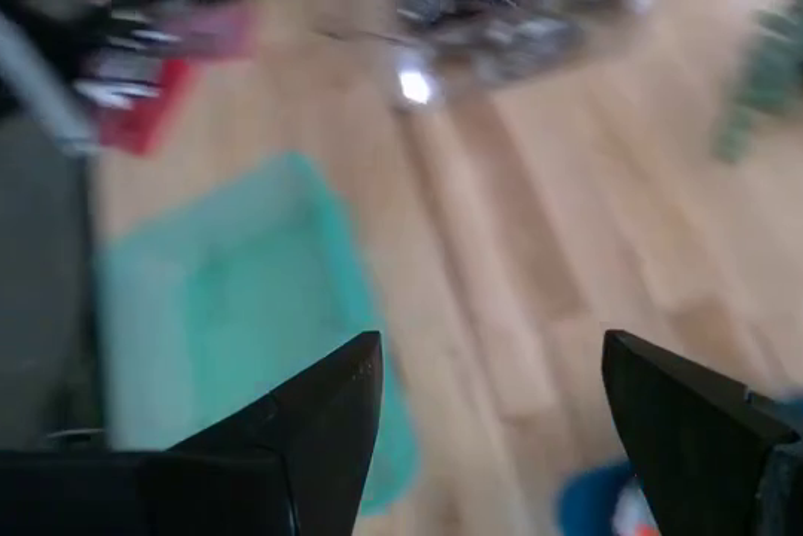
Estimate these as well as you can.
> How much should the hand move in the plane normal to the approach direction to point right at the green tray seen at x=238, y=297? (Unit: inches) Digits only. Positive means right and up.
(-7.8, -4.4)
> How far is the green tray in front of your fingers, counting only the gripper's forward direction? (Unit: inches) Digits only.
11.1
